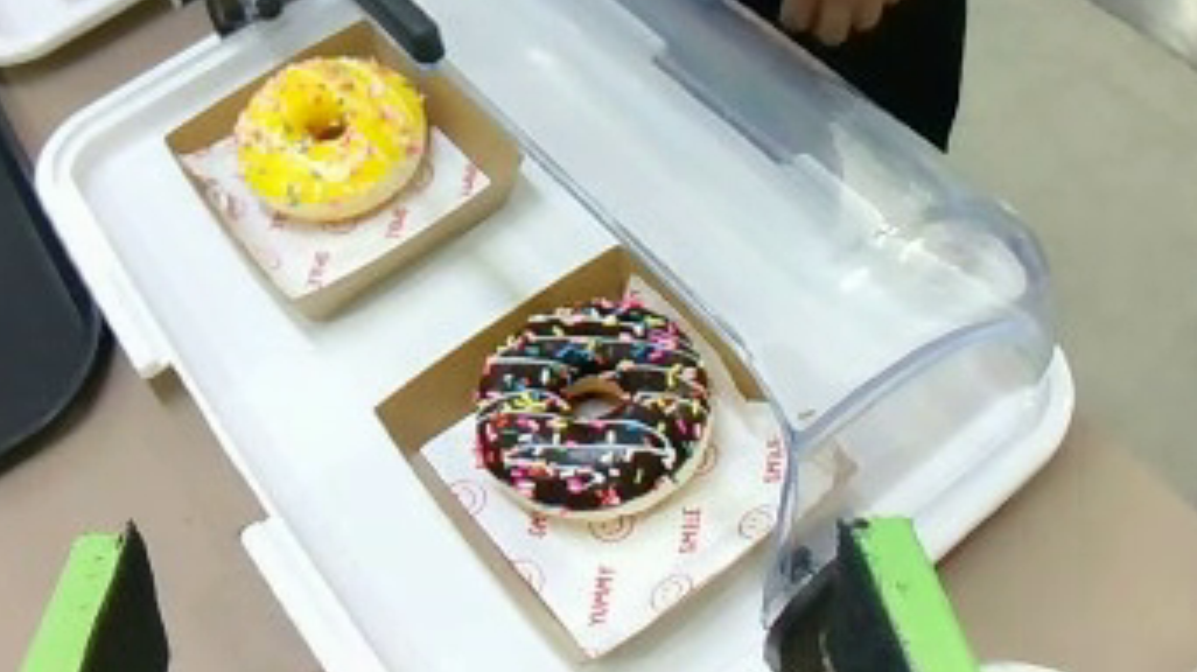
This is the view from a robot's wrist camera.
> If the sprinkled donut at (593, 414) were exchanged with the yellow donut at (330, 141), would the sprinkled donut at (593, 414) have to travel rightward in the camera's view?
No.
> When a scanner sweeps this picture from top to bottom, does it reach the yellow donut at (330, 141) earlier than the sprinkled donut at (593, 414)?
Yes.
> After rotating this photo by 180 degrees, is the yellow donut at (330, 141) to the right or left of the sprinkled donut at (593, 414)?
Right.
